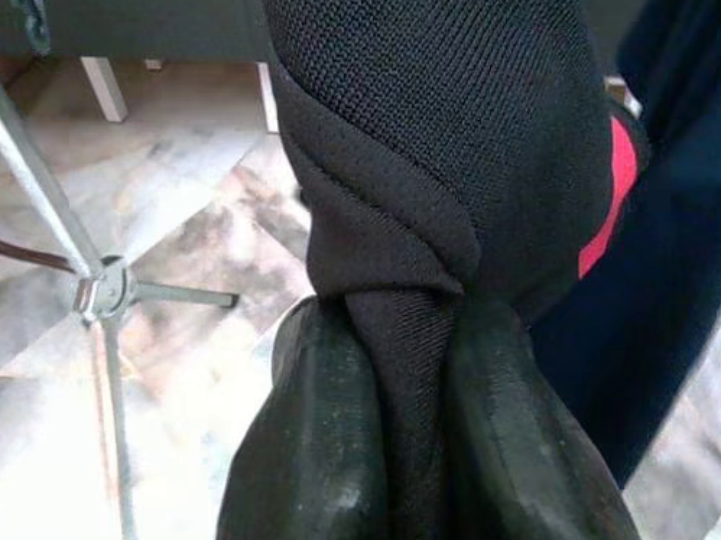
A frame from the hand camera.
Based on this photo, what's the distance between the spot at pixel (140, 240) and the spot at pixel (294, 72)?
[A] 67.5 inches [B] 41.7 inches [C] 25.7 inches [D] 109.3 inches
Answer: [B]
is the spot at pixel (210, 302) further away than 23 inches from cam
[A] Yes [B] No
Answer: [A]
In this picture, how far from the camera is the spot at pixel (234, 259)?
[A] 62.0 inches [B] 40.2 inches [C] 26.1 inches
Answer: [B]
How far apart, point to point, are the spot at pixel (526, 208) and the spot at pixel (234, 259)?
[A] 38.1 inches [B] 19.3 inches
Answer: [A]
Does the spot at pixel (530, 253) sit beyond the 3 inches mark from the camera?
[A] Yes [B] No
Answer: [A]
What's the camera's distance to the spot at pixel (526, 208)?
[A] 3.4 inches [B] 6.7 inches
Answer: [A]
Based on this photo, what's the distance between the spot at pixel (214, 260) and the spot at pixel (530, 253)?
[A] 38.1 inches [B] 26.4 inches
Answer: [A]
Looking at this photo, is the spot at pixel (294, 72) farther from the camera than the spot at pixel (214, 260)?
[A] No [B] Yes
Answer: [A]
